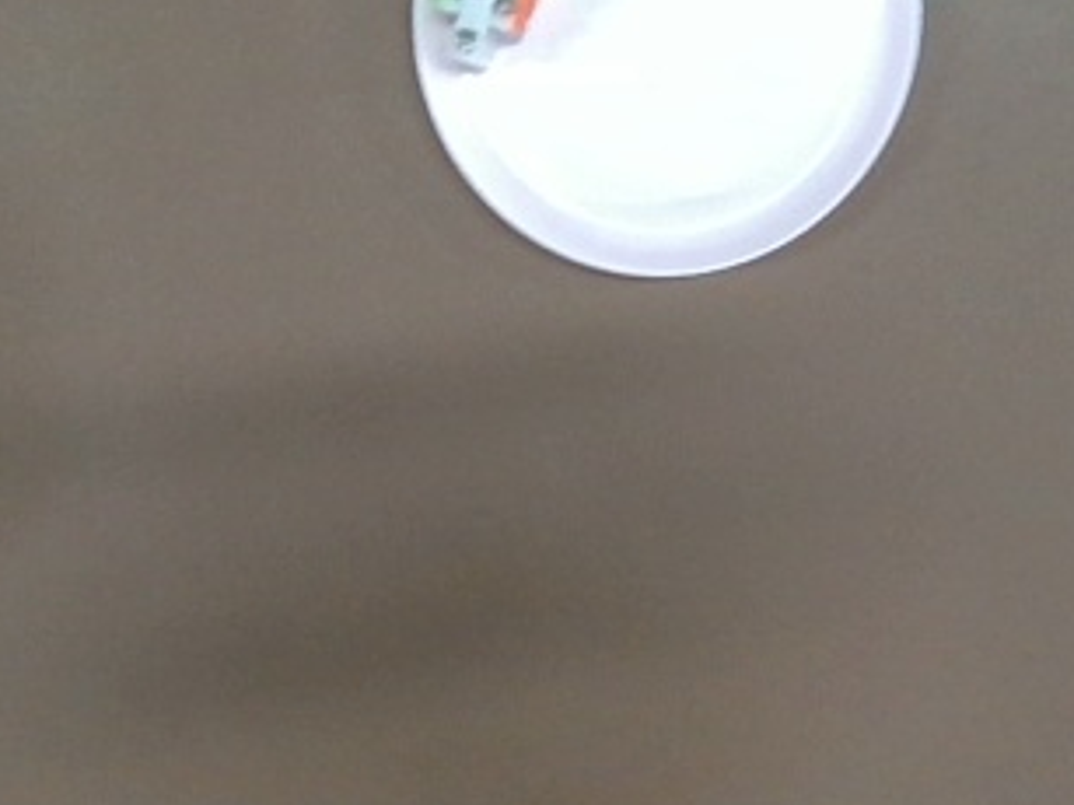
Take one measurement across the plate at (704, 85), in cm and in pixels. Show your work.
True span: about 18.6 cm
Opposite edges: (414, 12), (921, 12)
Span in the image = 921 - 414 = 507 px
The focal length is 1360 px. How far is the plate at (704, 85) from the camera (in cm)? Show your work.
Distance from the camera = focal length * true span / span in the image = 1360 * 18.6 / 507 = 49.9 cm
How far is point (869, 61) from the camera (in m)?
0.505
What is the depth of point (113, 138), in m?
0.536
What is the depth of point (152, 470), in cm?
57.0
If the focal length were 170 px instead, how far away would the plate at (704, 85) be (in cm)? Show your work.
Distance from the camera = focal length * true span / span in the image = 170 * 18.6 / 507 = 6.2 cm
